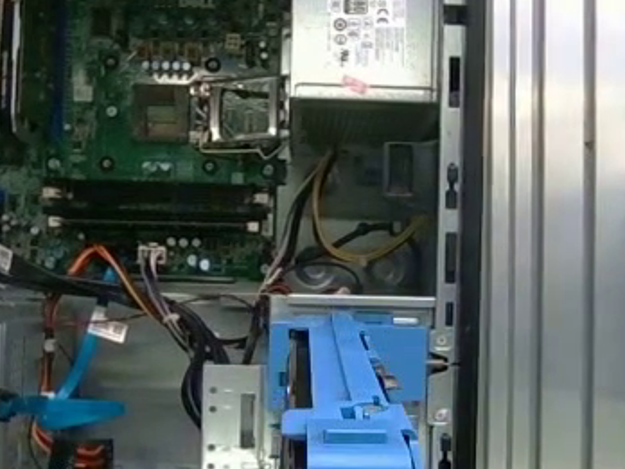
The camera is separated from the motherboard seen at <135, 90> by 52 centimetres.
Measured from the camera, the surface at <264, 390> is 37 centimetres away.
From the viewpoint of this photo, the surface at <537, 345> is 54 centimetres away.
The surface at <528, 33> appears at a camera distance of 56 centimetres.
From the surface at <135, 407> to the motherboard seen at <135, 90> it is 23 centimetres.
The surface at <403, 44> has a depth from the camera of 39 centimetres.
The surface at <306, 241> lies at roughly 52 centimetres from the camera.
